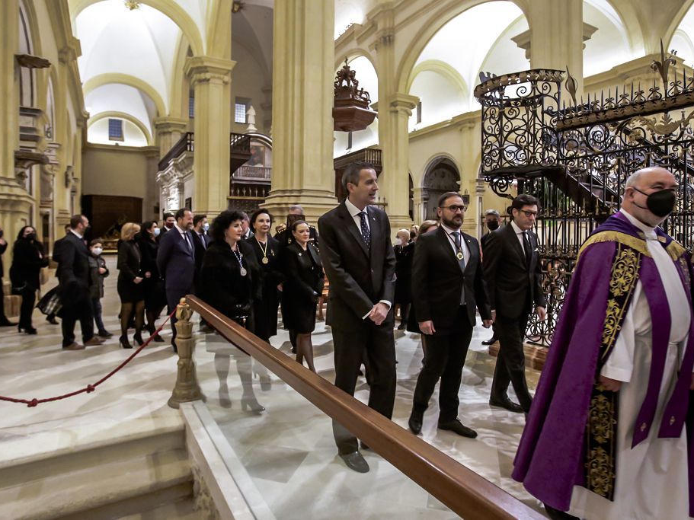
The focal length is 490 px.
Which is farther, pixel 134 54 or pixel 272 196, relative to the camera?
pixel 134 54

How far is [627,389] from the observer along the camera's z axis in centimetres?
201

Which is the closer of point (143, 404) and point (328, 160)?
point (143, 404)

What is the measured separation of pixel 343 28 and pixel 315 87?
15411 millimetres

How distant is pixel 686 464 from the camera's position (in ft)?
6.68

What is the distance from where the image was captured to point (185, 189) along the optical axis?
56.5ft

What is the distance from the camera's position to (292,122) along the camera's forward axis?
296 inches

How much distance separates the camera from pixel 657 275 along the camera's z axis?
2.00 meters

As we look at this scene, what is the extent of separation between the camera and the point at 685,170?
4.00m

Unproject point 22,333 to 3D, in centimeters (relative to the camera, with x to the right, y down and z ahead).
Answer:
(-417, 95, 628)

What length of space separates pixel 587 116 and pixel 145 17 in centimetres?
2269

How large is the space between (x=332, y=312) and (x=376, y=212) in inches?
26.6

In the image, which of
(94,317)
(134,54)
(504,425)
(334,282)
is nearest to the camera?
(334,282)

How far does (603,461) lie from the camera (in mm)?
2012

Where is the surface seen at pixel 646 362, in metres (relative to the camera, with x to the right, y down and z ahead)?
(1.25, 0.42, 2.02)

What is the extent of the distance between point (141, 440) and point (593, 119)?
15.1 feet

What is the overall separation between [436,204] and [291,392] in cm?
2077

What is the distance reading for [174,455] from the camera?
11.5 feet

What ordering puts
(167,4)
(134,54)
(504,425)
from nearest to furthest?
(504,425), (167,4), (134,54)

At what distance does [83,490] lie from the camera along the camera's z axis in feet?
10.1

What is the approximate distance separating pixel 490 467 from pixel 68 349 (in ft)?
15.7

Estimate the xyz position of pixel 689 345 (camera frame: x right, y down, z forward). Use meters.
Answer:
(1.41, 0.35, 2.00)
